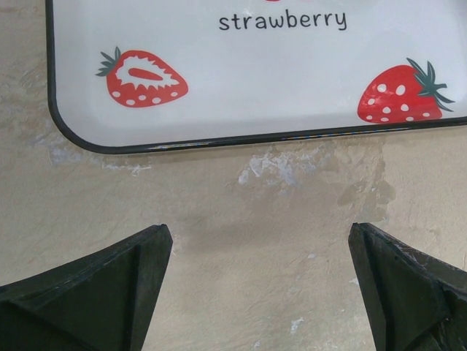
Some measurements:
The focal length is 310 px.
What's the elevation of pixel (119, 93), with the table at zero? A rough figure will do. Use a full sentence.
Pixel (119, 93) is 0 centimetres above the table.
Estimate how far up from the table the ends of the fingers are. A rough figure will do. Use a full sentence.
To bring its tips level with the table, the hand must descend 9 centimetres.
